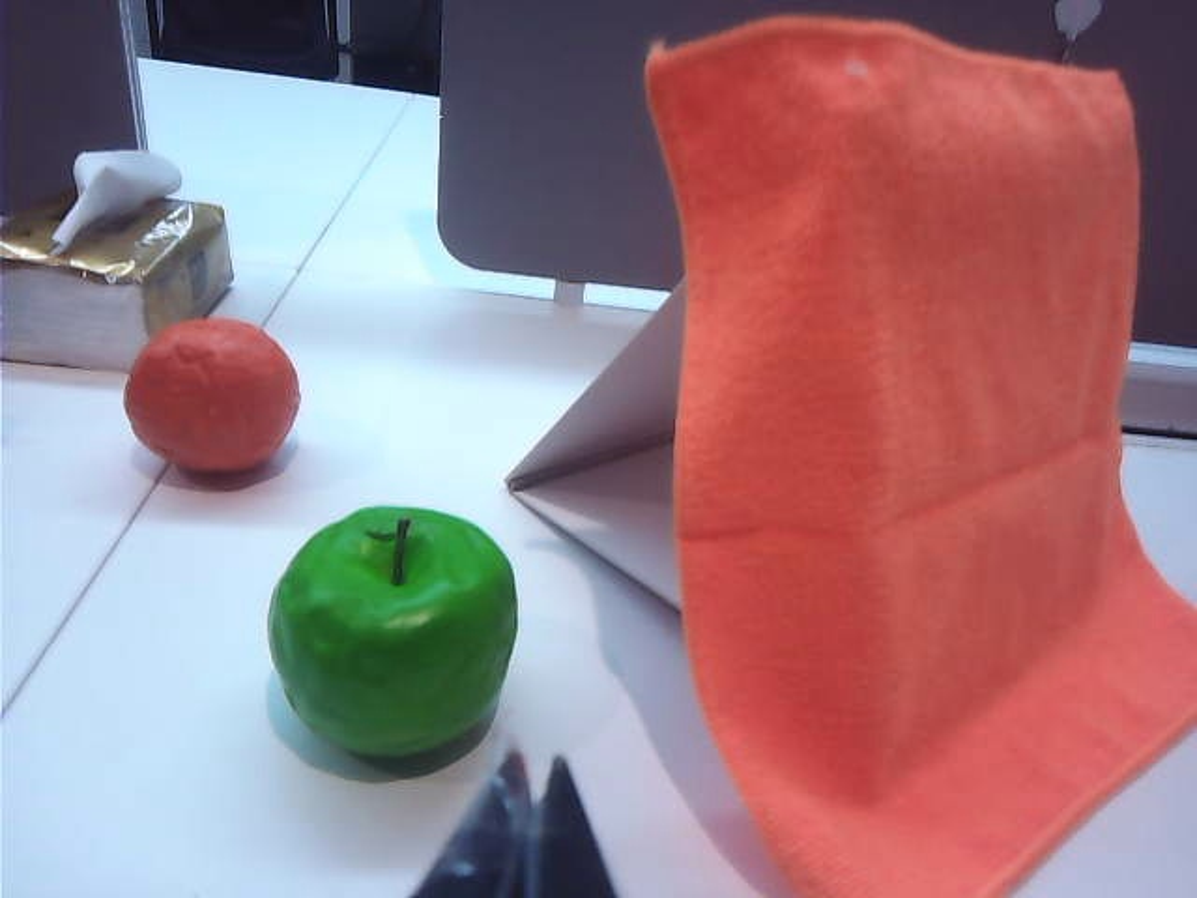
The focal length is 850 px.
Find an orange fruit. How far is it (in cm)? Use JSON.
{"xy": [212, 393], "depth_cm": 37.1}
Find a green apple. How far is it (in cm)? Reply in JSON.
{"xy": [393, 637], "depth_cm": 25.4}
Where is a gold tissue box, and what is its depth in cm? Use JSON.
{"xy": [113, 281], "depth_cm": 45.0}
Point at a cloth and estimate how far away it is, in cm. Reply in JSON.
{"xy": [898, 449], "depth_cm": 26.8}
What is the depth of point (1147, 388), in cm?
67.7
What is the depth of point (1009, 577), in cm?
33.2
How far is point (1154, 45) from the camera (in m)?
0.58
